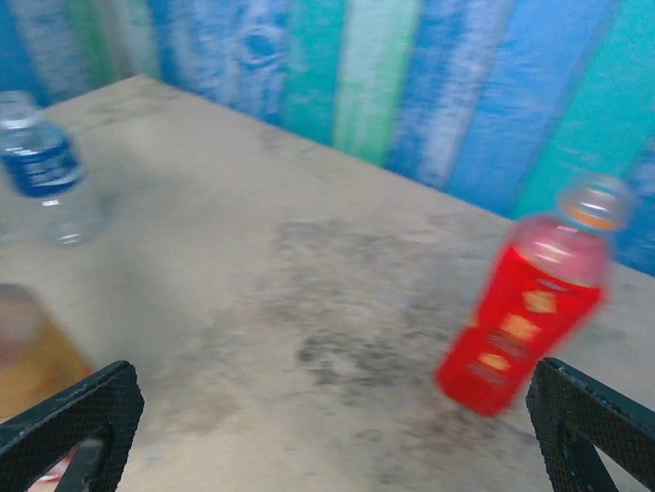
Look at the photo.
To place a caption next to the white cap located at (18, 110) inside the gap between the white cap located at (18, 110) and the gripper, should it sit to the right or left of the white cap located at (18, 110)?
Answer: right
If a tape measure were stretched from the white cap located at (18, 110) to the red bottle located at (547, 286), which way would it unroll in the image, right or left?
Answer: right
